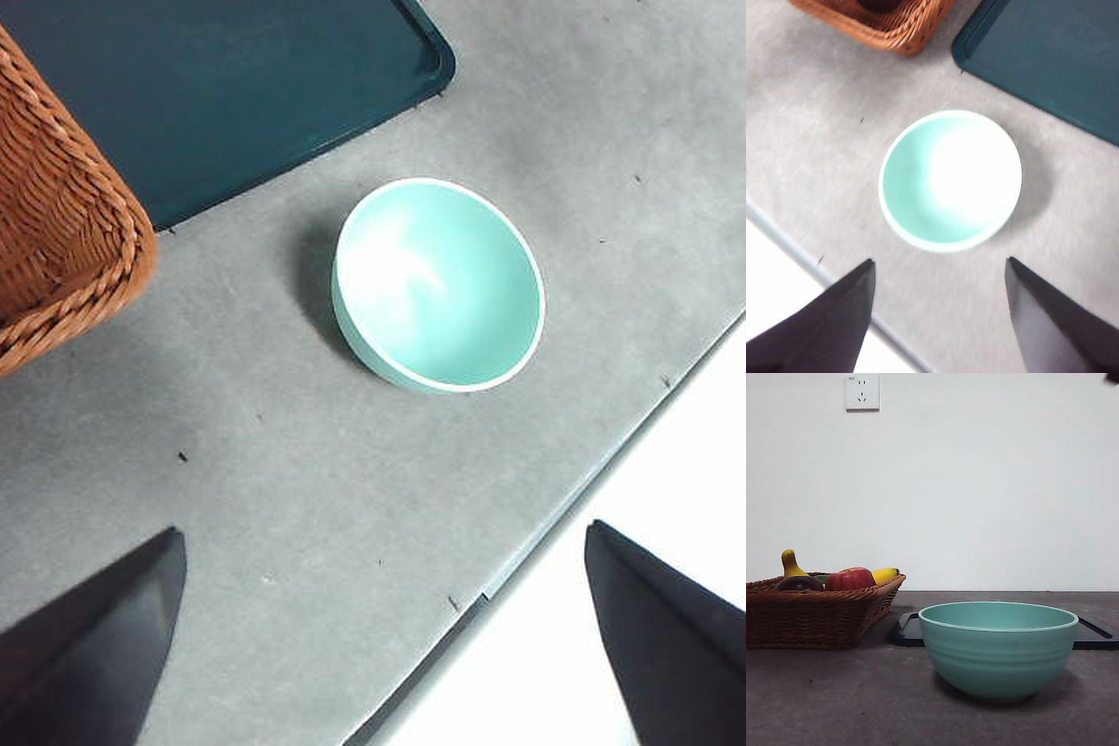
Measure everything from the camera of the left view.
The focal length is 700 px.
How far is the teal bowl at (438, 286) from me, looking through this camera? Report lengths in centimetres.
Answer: 43.0 cm
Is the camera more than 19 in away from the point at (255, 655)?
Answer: no
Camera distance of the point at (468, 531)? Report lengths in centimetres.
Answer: 38.6 cm
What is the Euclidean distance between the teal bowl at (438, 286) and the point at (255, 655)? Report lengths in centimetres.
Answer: 23.0 cm
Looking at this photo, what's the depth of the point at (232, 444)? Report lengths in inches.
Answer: 14.0 in
